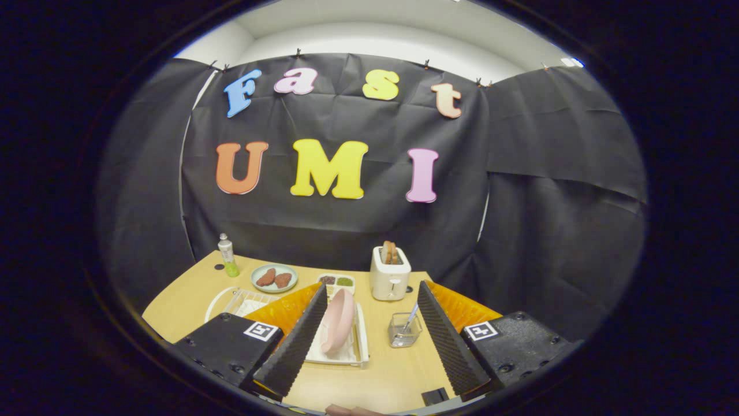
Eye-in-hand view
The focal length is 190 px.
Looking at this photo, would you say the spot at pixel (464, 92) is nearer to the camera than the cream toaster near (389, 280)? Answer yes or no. no
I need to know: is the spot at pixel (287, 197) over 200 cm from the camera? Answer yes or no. no
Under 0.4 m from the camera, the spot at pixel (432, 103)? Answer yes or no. no
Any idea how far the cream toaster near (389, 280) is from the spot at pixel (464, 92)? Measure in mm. About 1313 mm, straight-line.
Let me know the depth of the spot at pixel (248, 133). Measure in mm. I'd say 684 mm.
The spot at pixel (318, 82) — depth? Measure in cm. It's about 70.4 cm away.
